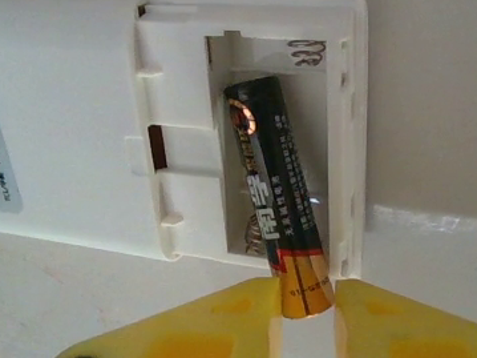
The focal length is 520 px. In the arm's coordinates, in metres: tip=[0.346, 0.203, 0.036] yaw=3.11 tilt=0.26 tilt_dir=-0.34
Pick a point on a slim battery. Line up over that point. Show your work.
Slim battery: at (271, 196)
Where the gripper would land: (310, 300)
Gap right in the image ≈ -0.008 m
Gap up in the image ≈ 0.019 m
Image right, in the arm's axes = (cos(yaw), sin(yaw)) = (cos(3.11), sin(3.11)) = (-1.000, 0.032)
Image up, in the arm's axes = (-sin(yaw), cos(yaw)) = (-0.032, -1.000)
Move = gap right × image right + gap up × image up = -0.008 × (-1.000, 0.032) + 0.019 × (-0.032, -1.000) = (0.007, -0.019) m
New position = tip + move = (0.346, 0.203) + (0.007, -0.019) = (0.353, 0.184) m
Length of the move = √(0.007² + (-0.019)²) = 0.02025 m
Lined up to begin with (within 0.02 m)? 0.02025 ≥ 0.02, so no
